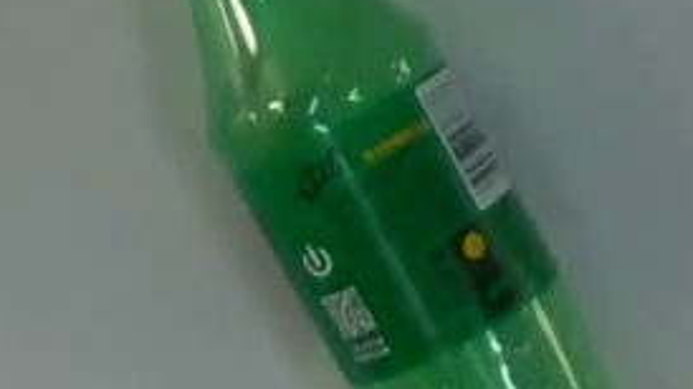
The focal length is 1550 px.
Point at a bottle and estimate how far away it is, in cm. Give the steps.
Position in the image: (360, 155)
Endpoints: (306, 305), (511, 189)
Span in the image = sqrt((511 - 306)^2 + (305 - 189)^2) = 236 px
Physical span: about 5.7 cm
Depth = focal length * physical span / span in the image = 1550 * 5.7 / 236 = 37.4 cm
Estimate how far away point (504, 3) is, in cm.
43.4
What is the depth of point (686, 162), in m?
0.445
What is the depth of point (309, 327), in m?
0.414
